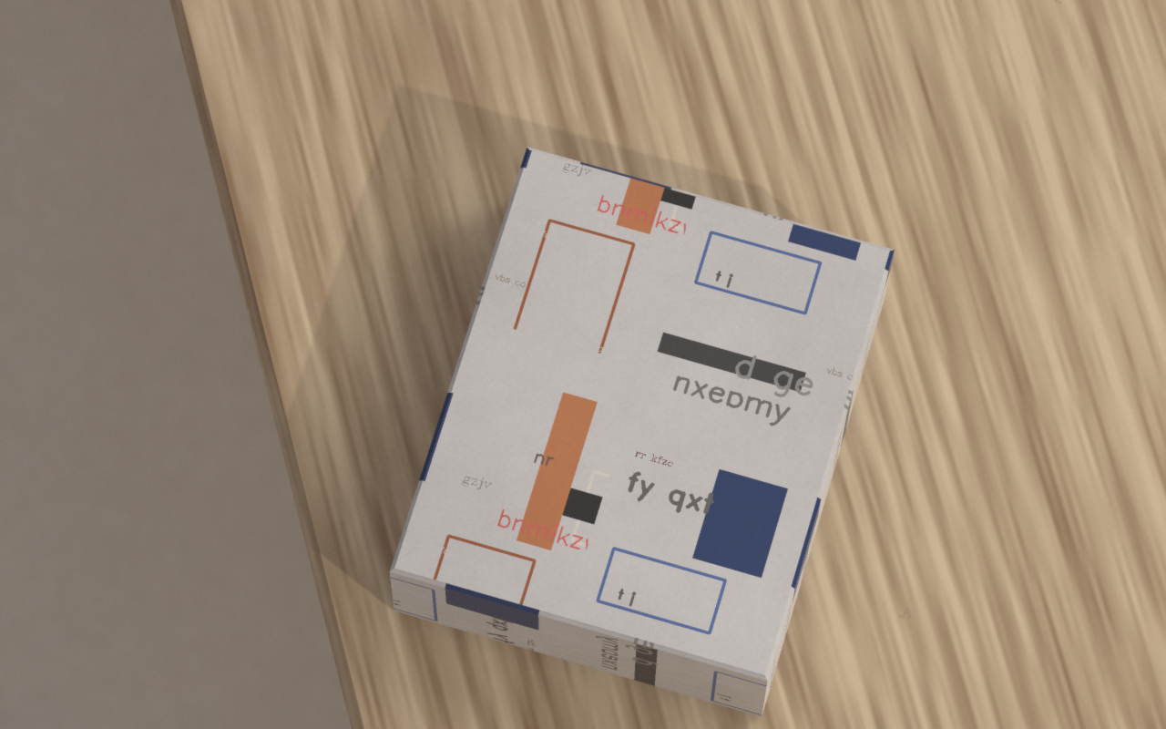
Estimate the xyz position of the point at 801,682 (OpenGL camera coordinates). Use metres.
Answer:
(0.043, -0.063, -0.926)

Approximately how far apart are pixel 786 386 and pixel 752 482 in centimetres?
2.1

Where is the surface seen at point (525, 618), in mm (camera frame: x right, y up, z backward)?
(-11, -49, -906)

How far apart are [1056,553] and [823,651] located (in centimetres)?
5.1

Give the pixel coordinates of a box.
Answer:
(641,431)

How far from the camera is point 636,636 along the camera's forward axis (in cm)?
89.9

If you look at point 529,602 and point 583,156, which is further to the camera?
point 583,156

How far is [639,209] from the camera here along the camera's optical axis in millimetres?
927

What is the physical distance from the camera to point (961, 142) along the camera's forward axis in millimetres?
963

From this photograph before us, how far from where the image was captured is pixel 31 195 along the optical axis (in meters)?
1.69

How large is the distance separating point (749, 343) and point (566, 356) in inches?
1.41

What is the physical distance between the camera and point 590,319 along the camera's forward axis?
3.016 ft

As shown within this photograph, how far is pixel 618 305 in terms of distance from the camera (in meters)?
0.92

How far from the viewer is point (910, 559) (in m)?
0.93

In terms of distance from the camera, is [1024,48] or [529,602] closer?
[529,602]

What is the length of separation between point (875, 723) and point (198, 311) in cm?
78.1

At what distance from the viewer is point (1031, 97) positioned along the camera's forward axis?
0.97 meters
